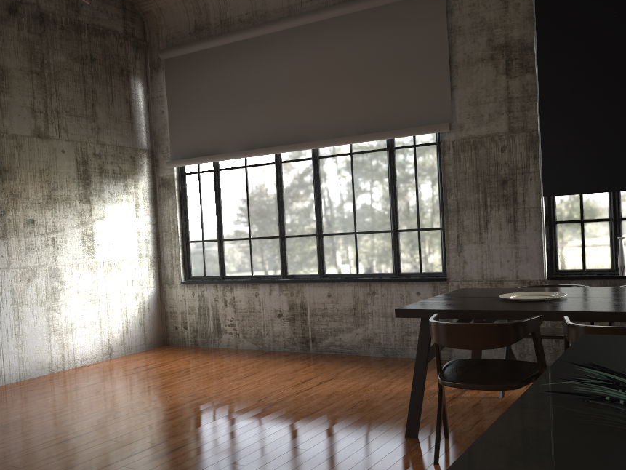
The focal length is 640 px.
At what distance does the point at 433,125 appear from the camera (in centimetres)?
757

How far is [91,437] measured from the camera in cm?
546

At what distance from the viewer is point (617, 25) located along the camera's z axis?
6657mm

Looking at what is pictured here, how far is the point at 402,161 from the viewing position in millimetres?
8066

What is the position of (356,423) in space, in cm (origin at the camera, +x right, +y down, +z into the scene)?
(37, 159, 540)

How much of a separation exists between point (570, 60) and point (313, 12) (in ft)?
10.8

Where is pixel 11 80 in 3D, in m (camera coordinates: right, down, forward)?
(-3.72, -1.91, 8.16)

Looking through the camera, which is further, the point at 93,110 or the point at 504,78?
the point at 93,110

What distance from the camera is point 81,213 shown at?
8928 mm

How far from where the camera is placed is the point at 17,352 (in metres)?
8.01

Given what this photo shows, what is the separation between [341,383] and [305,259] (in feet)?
7.91

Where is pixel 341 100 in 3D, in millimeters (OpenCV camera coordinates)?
(367, -1733, 8337)

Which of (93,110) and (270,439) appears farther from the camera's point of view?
(93,110)

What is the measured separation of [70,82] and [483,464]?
9.03 metres

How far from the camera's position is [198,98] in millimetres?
9589

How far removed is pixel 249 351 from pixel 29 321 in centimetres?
289

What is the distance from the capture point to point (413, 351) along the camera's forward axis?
26.1 ft

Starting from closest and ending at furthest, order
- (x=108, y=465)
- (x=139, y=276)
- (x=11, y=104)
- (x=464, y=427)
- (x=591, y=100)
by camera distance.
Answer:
(x=108, y=465) → (x=464, y=427) → (x=591, y=100) → (x=11, y=104) → (x=139, y=276)

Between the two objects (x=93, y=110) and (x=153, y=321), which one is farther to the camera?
(x=153, y=321)

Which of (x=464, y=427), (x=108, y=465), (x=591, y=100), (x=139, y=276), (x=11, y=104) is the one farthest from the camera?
(x=139, y=276)

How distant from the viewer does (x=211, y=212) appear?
9706 mm

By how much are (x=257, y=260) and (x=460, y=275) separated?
306cm

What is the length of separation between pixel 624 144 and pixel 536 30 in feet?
5.21
